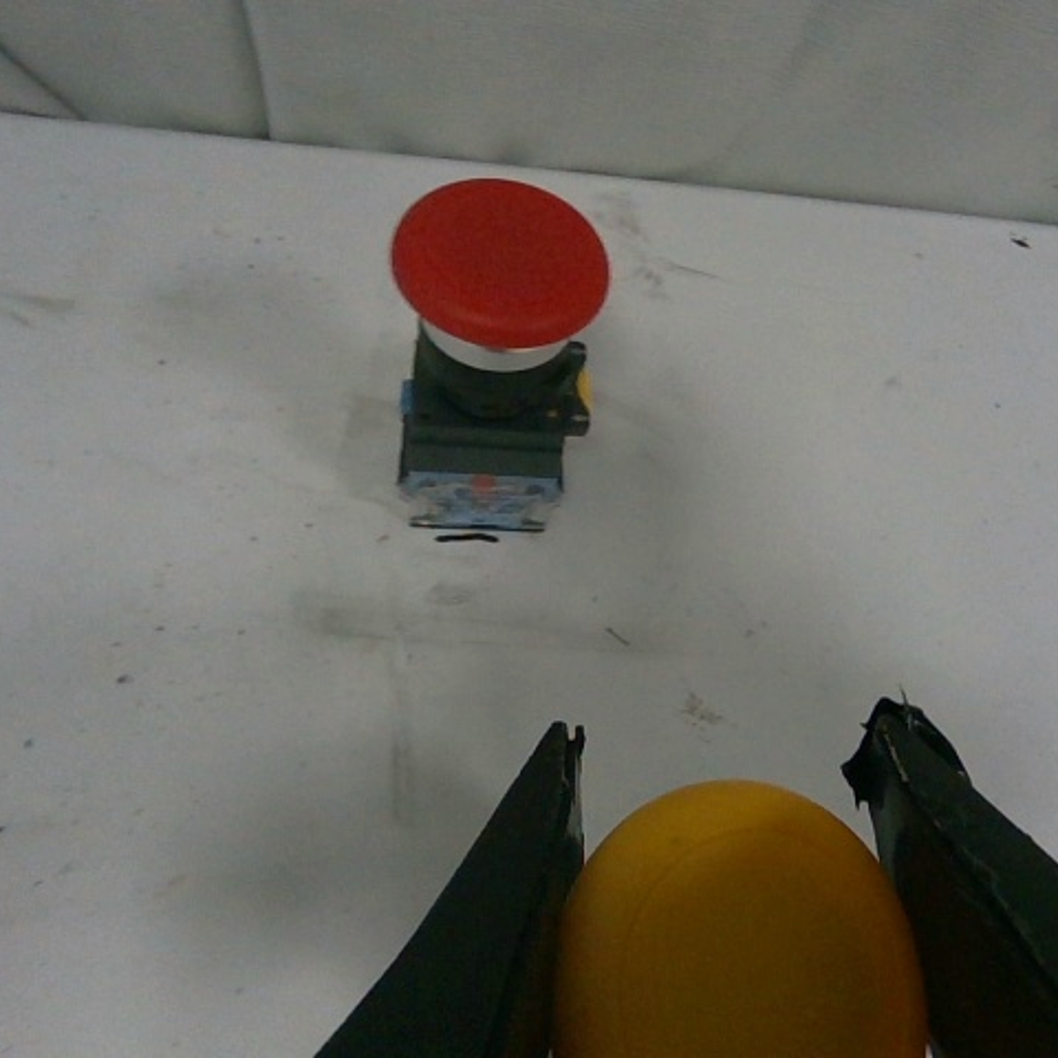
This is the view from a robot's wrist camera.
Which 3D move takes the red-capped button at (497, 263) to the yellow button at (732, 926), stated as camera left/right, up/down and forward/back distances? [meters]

0.031 metres right / 0.082 metres down / 0.072 metres back.

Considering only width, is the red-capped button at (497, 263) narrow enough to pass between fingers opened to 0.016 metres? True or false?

False.

